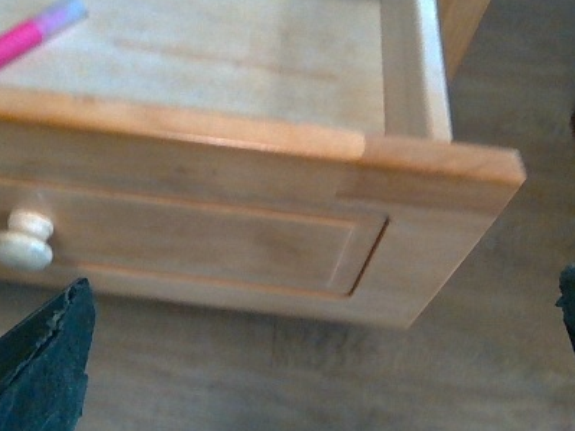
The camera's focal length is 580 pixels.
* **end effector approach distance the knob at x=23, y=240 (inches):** 4
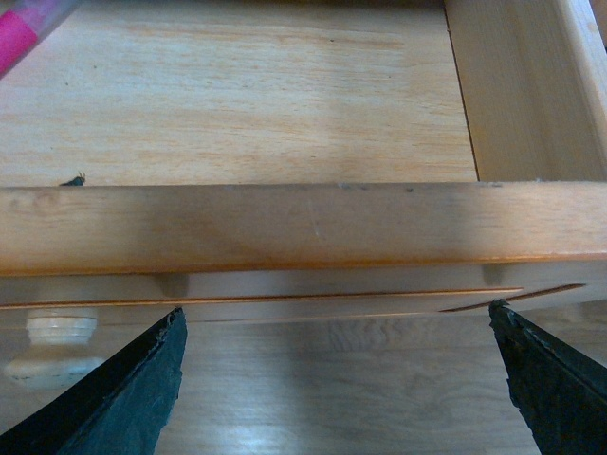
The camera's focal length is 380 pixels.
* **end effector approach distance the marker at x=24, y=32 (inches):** 6
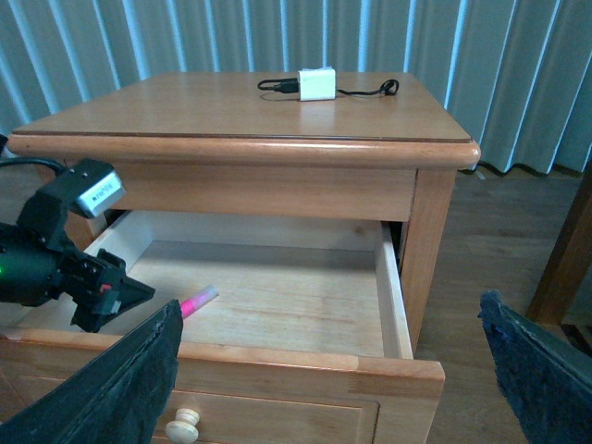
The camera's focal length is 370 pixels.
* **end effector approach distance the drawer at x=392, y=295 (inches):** 8
